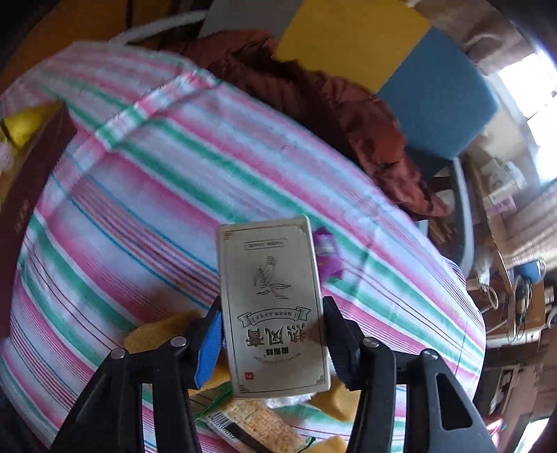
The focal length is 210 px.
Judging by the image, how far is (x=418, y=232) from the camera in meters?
0.287

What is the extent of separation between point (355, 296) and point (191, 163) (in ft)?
0.730

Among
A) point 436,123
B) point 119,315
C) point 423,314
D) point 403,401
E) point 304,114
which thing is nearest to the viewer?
point 119,315

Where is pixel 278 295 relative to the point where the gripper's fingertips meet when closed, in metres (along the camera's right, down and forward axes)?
(0.001, -0.010, -0.021)

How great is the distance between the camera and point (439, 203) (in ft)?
1.234

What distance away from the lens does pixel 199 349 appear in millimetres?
73

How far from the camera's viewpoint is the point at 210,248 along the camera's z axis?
0.599ft

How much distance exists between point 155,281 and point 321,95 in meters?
0.364

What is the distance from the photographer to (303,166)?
245 mm

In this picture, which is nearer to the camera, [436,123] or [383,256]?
[383,256]

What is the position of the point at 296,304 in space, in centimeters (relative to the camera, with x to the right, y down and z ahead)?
(1.2, 3.1, 10.7)

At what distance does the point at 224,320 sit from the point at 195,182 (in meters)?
0.145

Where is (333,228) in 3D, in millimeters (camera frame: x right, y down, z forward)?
(67, -17, 231)

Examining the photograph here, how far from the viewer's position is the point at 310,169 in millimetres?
247

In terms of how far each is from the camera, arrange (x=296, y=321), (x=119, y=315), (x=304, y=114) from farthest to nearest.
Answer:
1. (x=304, y=114)
2. (x=119, y=315)
3. (x=296, y=321)

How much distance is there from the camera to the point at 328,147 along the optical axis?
0.280 meters

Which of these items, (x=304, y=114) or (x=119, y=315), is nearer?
(x=119, y=315)

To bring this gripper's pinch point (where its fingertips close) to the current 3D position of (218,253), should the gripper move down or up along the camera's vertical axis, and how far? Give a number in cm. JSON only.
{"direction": "up", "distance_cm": 3.1}

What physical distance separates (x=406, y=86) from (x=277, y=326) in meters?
0.769

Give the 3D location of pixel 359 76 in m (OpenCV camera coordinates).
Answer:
(0.279, -0.543, 0.496)

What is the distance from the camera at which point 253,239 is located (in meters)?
0.118

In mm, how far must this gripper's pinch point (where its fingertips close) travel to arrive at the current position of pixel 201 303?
72

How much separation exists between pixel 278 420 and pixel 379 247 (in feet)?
0.729

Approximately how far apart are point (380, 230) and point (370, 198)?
0.156ft

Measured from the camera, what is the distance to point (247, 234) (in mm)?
119

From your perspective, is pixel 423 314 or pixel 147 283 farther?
pixel 423 314

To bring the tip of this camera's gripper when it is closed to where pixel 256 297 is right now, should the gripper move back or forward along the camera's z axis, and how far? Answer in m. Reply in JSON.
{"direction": "back", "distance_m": 0.021}
